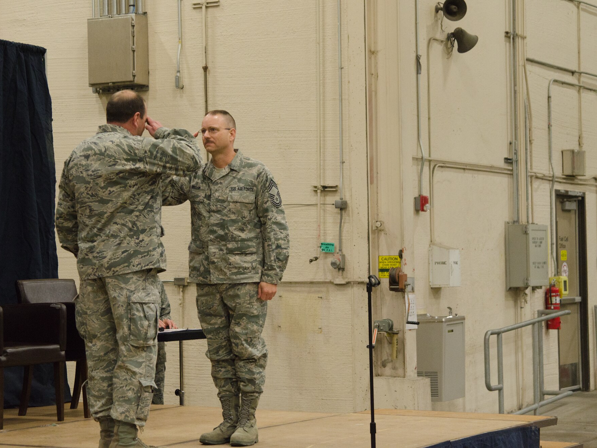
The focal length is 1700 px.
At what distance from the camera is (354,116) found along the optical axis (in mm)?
12332

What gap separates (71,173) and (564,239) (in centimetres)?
1134

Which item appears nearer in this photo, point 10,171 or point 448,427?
point 448,427

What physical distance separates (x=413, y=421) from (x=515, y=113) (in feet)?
22.9

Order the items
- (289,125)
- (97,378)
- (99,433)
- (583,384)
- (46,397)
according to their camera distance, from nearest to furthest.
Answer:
(97,378)
(99,433)
(46,397)
(289,125)
(583,384)

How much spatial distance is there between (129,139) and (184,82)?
657cm

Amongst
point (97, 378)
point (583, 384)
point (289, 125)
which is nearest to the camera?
point (97, 378)

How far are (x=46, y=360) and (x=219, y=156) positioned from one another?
212cm

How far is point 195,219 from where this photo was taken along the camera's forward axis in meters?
7.72

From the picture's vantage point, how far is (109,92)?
1333 cm

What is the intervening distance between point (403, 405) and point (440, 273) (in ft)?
5.81

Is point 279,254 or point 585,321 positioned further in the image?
point 585,321

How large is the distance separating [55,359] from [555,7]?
30.3ft

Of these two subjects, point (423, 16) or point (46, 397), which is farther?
point (423, 16)

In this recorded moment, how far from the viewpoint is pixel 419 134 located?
43.9 ft

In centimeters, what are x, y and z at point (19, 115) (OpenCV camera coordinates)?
(-186, -72, 1131)

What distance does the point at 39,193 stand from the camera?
11456 mm

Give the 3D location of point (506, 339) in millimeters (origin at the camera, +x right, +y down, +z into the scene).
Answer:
(1858, 1028, 15148)

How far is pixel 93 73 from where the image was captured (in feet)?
43.2

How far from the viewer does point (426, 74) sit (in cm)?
1362

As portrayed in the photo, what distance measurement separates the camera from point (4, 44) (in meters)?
11.2

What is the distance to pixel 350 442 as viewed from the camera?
7.81 metres

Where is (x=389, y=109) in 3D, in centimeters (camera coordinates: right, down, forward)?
(66, -83, 1228)
